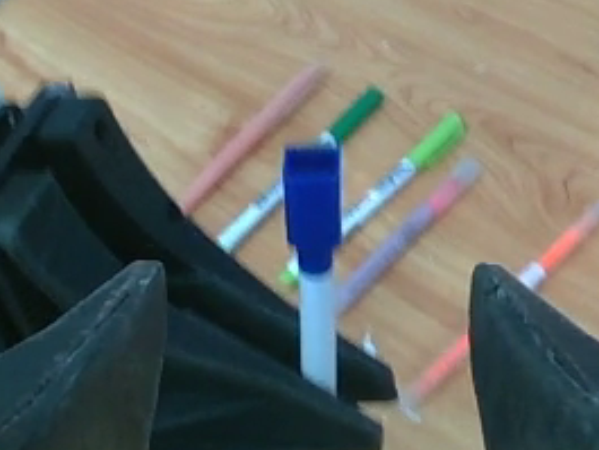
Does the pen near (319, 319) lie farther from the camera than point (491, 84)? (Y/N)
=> N.
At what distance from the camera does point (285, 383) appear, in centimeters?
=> It's about 23.4 cm away.
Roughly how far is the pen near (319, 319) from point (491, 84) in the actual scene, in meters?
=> 0.335 m or so.
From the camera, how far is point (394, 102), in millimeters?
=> 532 mm from the camera.
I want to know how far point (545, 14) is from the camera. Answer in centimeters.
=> Approximately 54.2 cm.
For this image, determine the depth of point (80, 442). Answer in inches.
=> About 3.9 in from the camera.
